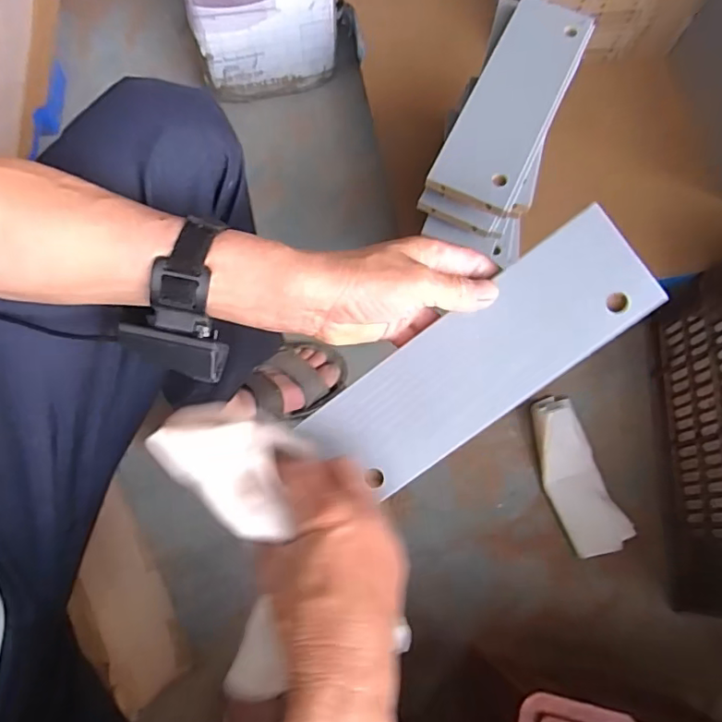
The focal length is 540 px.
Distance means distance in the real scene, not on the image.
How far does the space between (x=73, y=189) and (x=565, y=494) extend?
0.69m

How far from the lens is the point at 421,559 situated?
74.3 centimetres

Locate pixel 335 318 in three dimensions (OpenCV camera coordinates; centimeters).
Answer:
(-1.6, -2.7, 34.7)

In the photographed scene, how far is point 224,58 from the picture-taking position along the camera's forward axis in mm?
870

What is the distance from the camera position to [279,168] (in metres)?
0.95

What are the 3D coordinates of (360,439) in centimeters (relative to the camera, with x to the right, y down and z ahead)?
(0.0, 5.7, 39.0)

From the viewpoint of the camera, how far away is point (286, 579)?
11.76 inches

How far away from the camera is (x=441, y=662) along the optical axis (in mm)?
722

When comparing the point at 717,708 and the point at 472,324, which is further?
the point at 717,708

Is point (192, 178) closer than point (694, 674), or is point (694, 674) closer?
point (192, 178)

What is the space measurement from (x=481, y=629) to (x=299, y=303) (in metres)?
0.59

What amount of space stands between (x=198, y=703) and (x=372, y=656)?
1.768 ft

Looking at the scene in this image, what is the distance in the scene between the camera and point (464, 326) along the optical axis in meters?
0.38

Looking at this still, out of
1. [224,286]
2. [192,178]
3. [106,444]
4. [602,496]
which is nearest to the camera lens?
[224,286]

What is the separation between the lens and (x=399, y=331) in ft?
1.30

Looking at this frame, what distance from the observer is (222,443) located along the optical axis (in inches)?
13.04

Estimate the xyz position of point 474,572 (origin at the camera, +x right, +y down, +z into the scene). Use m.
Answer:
(0.158, 0.297, 0.746)

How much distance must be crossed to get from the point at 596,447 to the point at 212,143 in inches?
26.25

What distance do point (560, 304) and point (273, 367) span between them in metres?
0.47

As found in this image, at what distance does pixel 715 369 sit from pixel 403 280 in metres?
0.57

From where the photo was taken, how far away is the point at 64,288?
33.6 centimetres

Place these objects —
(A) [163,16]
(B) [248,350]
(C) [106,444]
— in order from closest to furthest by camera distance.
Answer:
(C) [106,444], (B) [248,350], (A) [163,16]

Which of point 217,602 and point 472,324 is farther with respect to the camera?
point 217,602
